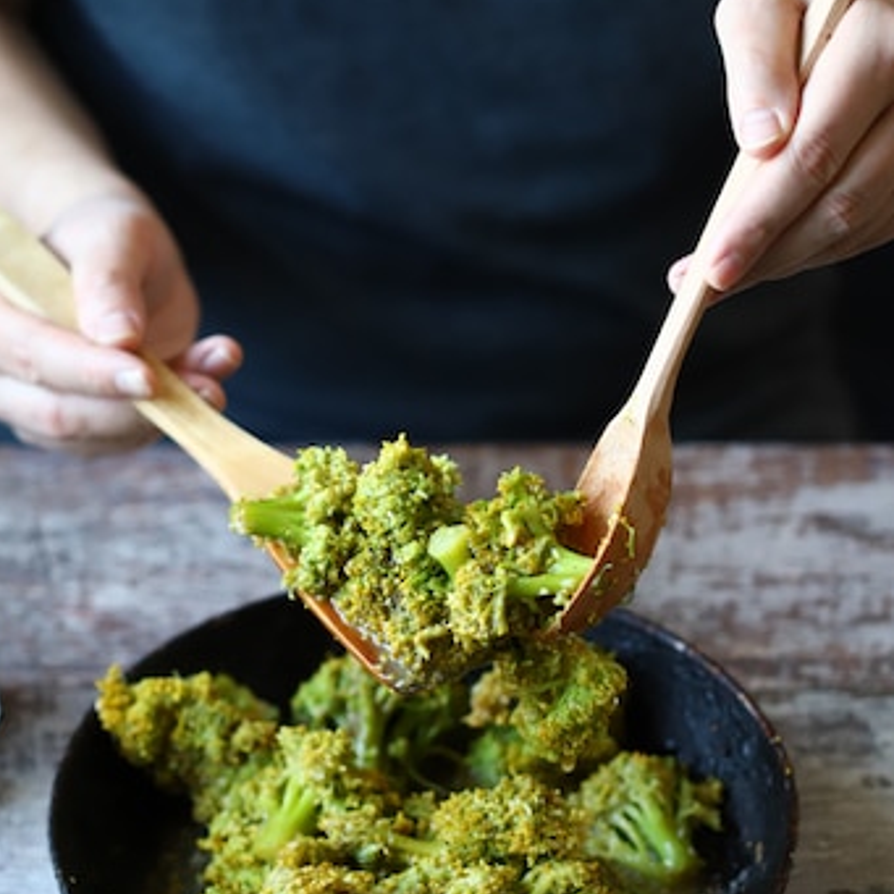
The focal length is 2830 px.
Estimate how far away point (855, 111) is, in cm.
98.1
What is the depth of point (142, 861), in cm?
105.3
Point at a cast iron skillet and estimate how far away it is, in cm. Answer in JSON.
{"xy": [271, 659], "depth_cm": 111.0}
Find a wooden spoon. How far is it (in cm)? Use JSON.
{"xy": [646, 412], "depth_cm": 96.7}
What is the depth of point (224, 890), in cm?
98.6
